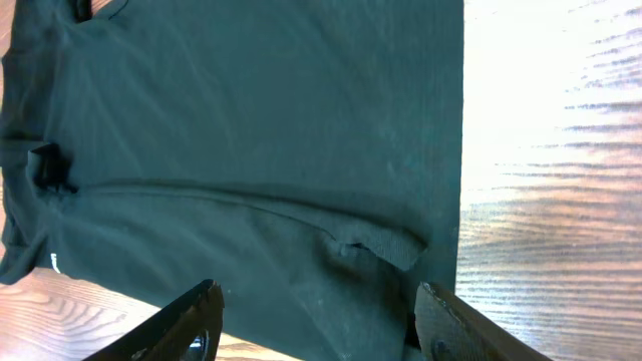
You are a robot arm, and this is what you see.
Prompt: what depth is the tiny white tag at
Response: Approximately 15 inches

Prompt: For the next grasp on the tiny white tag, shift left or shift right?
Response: Left

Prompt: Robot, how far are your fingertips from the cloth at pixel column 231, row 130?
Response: Approximately 8 inches

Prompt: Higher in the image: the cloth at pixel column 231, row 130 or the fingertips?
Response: The cloth at pixel column 231, row 130

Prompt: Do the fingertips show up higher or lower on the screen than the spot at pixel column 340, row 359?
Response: Higher

